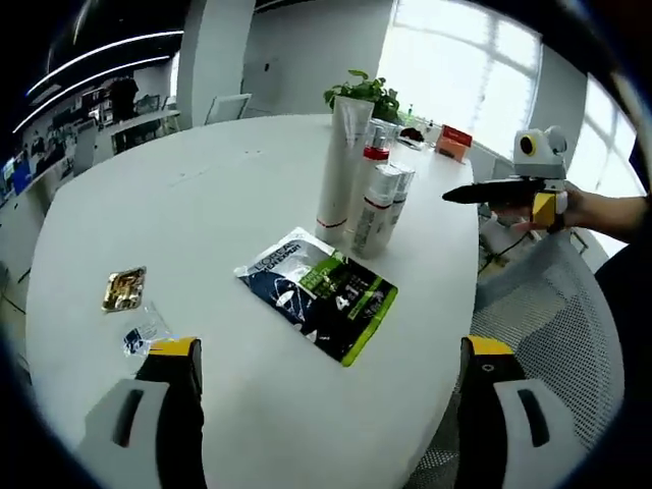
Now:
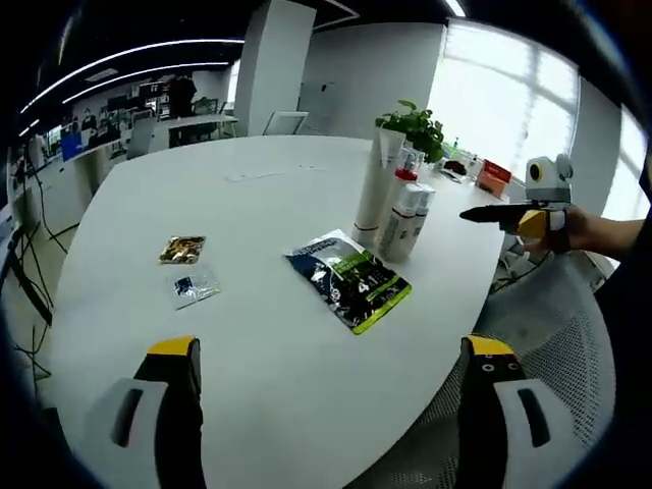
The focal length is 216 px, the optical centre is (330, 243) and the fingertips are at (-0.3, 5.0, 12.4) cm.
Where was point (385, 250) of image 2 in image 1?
[359, 247]
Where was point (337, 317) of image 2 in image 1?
[319, 349]
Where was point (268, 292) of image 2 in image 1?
[229, 332]
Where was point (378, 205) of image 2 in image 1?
[345, 193]
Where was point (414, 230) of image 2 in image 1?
[391, 220]
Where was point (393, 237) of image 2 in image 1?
[369, 232]
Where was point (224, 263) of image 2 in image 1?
[171, 300]
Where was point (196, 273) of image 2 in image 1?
[143, 320]
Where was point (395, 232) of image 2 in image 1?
[371, 226]
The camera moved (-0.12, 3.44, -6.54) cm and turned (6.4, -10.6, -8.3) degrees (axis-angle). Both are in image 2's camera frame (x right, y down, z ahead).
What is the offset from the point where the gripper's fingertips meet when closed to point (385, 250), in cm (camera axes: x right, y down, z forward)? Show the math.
Match in image 1: (359, 247)
Lens distortion: small
Without the rotation = (359, 247) rotated by (-6.4, 10.6, 8.3) degrees = (399, 279)
Disparity in y = 279 - 250 = 29 px
Pixels from centre = 279 - 243 = 36 px
Depth = (focal length * move down - pixels from centre * move ahead) / disparity = (216 * 3.44 - 36 * (-6.54)) / 29 = (743.04 - (-235.44)) / 29 = 978.48 / 29 = 33.7 cm
Right of the camera ~ 8.7 cm
Down from the camera ~ 1.0 cm
From the fingertips = (right, down, depth) - fingertips = (8.7, 1.0, 33.7) - (-0.3, 5.0, 12.4) = (9.0, -4.0, 21.3) cm
If I closed now, would that point be between the fingertips? no
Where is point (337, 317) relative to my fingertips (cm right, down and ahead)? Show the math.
Match in image 1: (319, 349)
Lens distortion: too large to triangulate
Depth by eye ~ 23.8 cm
Right of the camera ~ 0.8 cm
Down from the camera ~ 8.4 cm
From the fingertips = (right, down, depth) - fingertips = (0.8, 8.4, 23.8) - (-0.3, 5.0, 12.4) = (1.1, 3.4, 11.4) cm
If I closed now, would that point be between the fingertips? no
